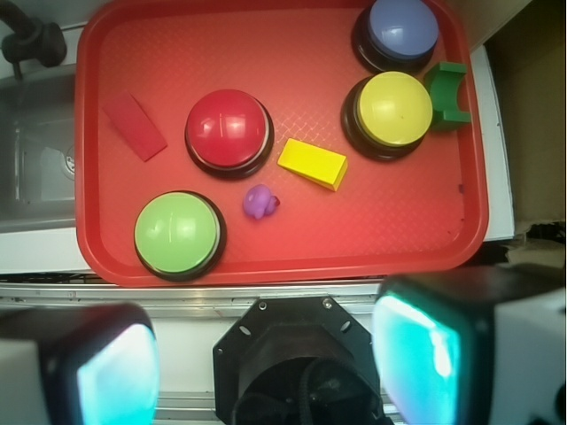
Operator: Reading this photo right to left, which comes first, the purple button at <404, 28> or the red button at <229, 130>?
Robot: the purple button
Operator: If the yellow button at <394, 108> is handed over to where the green button at <175, 233> sits, which way does it travel in the image, left or right?
Robot: left
Operator: Suppose a robot must pull the red wedge at <135, 127>, not push it, so it lines up with the image centre. Which side of the red wedge at <135, 127> should the gripper hold, left or right?
Robot: right
Operator: Which half of the photo would you search to find the green button at <175, 233>, right or left?
Robot: left
Operator: Suppose the wrist-camera picture is spun 180 degrees. Of the purple button at <404, 28> or the yellow wedge at <311, 164>, which ends up closer to the image's bottom?
Robot: the purple button
Operator: Which way would you flick the red wedge at <135, 127>, right or left from the camera's view, to shrink its gap to the red button at <229, 130>?
Robot: right
